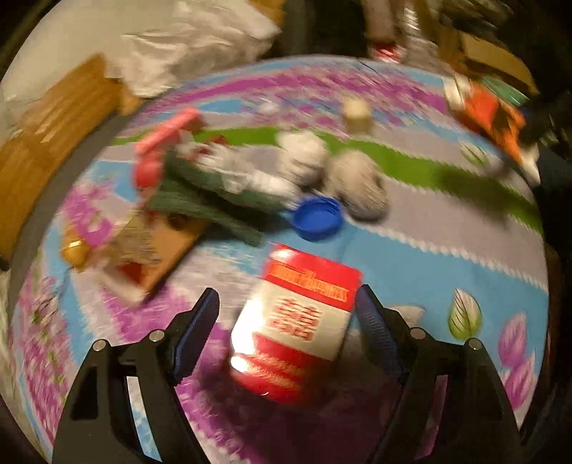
Would you say the red-and-white carton at x=296, y=328 or the blue lid at x=316, y=217 is farther from the camera?
Answer:
the blue lid
I need to know if point x=468, y=160 is closer than 0.08 m to the camera.
Answer:
nope
How much more distant from the viewpoint is point x=286, y=162 than point x=216, y=413?
Answer:
0.063 m
Estimate how far from the lens point x=161, y=286 is.
Answer:
0.165 m
